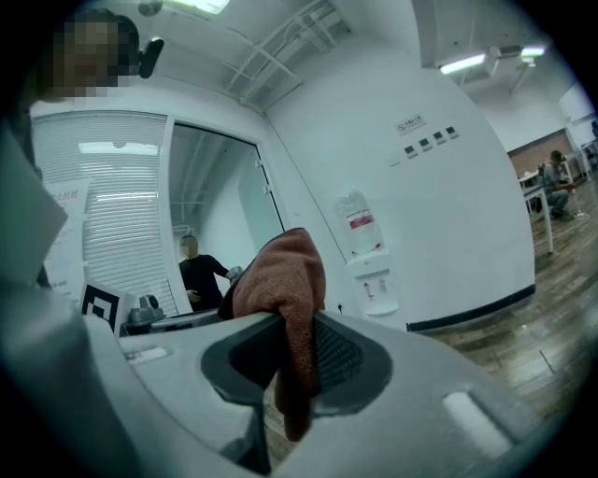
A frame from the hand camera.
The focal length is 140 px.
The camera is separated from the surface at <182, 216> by 327 cm.
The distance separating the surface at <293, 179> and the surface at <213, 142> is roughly 199 cm.
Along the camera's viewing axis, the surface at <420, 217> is 84 cm out.
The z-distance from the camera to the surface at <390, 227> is 99 cm.
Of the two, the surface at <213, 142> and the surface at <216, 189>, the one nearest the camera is the surface at <213, 142>.
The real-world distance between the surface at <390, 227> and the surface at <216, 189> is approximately 316 cm.
